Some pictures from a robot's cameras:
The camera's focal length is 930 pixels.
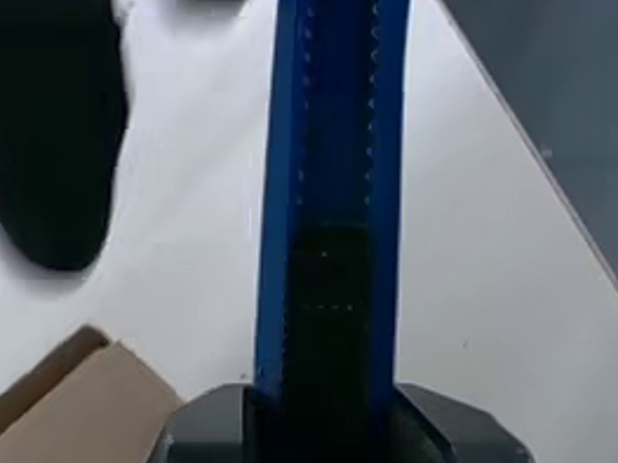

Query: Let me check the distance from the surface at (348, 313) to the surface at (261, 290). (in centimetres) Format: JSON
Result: {"value_cm": 1}
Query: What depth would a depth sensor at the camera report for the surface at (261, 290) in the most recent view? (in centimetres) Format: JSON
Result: {"value_cm": 10}
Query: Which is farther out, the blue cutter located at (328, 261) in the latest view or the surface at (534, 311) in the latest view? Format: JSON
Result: {"value": "surface at (534, 311) in the latest view"}
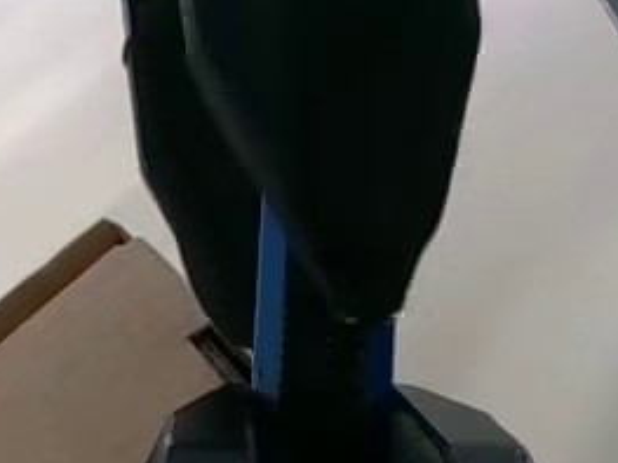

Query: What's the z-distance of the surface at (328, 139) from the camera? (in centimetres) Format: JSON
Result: {"value_cm": 9}
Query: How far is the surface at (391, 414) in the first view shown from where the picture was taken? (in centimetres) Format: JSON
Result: {"value_cm": 9}
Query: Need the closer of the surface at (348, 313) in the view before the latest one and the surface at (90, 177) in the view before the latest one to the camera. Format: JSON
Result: {"value": "surface at (348, 313) in the view before the latest one"}
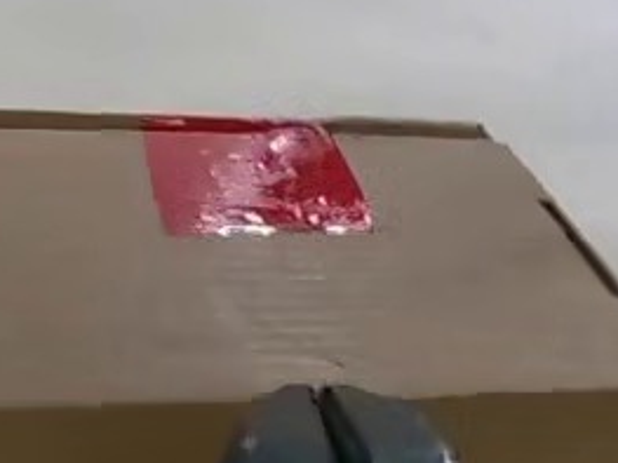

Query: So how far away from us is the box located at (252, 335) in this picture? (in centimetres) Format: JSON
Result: {"value_cm": 13}
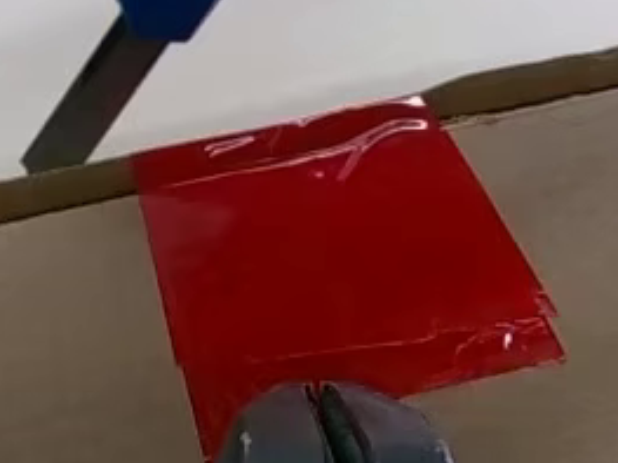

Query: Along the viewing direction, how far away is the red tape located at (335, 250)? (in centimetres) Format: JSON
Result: {"value_cm": 12}
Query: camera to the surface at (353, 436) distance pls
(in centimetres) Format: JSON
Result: {"value_cm": 8}
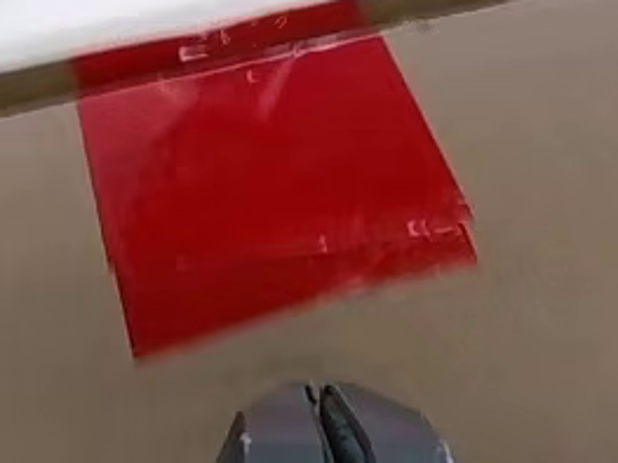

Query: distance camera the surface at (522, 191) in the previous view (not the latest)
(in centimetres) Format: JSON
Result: {"value_cm": 13}
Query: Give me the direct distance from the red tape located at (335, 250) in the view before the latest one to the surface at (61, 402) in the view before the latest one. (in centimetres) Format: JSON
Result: {"value_cm": 4}
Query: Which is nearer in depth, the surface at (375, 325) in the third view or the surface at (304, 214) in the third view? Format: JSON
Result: {"value": "surface at (375, 325) in the third view"}
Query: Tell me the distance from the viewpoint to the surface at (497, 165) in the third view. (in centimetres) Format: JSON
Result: {"value_cm": 21}
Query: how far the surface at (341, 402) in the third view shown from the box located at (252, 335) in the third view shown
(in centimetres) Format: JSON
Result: {"value_cm": 5}
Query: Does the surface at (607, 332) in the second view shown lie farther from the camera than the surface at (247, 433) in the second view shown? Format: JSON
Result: {"value": true}
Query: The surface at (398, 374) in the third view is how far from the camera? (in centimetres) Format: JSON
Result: {"value_cm": 13}
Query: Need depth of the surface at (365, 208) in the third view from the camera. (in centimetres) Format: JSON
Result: {"value_cm": 18}
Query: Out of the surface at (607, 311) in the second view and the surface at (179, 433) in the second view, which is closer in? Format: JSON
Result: {"value": "surface at (179, 433) in the second view"}
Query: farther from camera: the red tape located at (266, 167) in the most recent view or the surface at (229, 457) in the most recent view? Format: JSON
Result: {"value": "red tape located at (266, 167) in the most recent view"}
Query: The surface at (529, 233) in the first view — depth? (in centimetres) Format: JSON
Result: {"value_cm": 24}
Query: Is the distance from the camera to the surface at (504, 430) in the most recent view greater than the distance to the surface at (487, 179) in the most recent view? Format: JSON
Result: {"value": false}
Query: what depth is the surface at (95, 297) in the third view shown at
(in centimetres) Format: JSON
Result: {"value_cm": 14}
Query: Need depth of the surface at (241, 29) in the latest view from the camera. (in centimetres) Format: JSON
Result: {"value_cm": 14}
